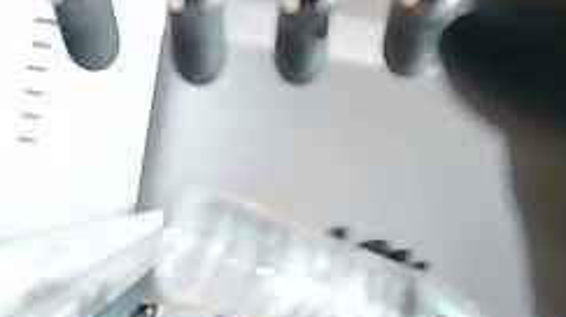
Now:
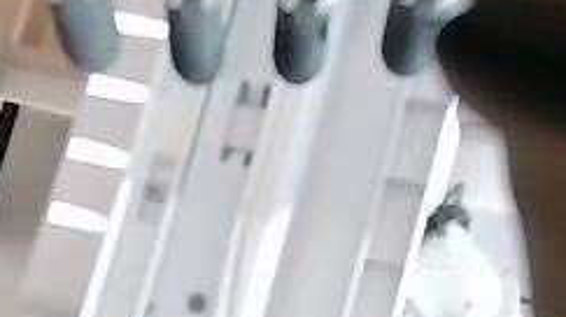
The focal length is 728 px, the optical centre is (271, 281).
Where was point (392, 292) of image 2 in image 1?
out of view
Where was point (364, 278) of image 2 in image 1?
out of view
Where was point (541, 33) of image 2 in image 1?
on the gripper
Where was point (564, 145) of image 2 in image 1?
on the gripper
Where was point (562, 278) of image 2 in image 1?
on the gripper
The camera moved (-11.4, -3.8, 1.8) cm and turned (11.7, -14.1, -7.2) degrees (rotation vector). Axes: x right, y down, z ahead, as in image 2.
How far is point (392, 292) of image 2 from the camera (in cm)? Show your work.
Match in image 1: out of view, so can't triangulate
Depth by eye ≈ 26.8 cm
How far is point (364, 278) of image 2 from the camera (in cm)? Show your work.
Match in image 1: out of view, so can't triangulate
Depth by eye ≈ 27.2 cm
